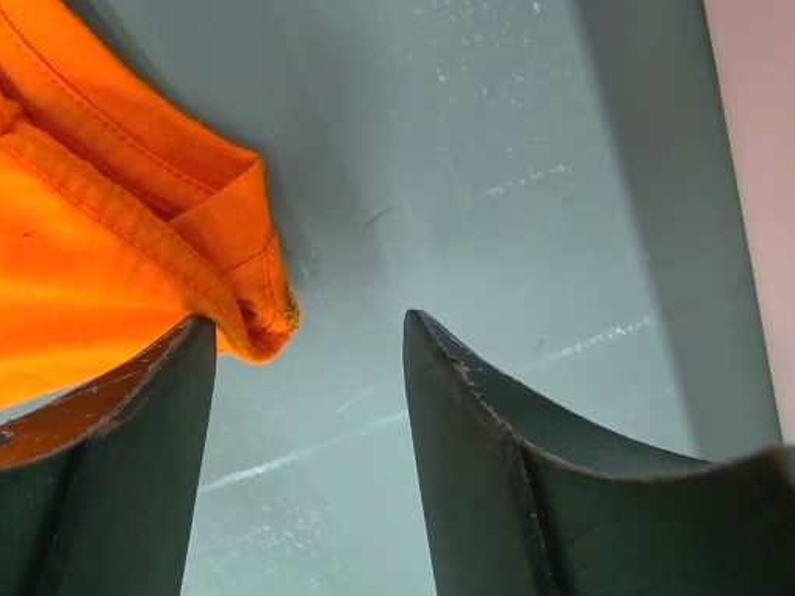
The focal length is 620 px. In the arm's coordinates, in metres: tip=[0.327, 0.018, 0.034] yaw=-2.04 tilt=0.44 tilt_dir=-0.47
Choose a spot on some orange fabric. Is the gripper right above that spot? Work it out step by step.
Orange fabric: at (30, 218)
Where the gripper would land: (309, 281)
Offset right in the image ≈ -0.063 m
Offset up in the image ≈ 0.025 m
Image right, in the arm's axes = (cos(yaw), sin(yaw)) = (cos(-2.04), sin(-2.04)) = (-0.452, -0.892)
Image up, in the arm's axes = (-sin(yaw), cos(yaw)) = (0.892, -0.452)
Move = offset right × image right + offset up × image up = -0.063 × (-0.452, -0.892) + 0.025 × (0.892, -0.452) = (0.051, 0.045) m
Target = tip + move = (0.327, 0.018) + (0.051, 0.045) = (0.378, 0.063) m
Length of the move = √(0.051² + 0.045²) = 0.068 m
Lined up (within 0.02 m)? 0.068 ≥ 0.02, so no
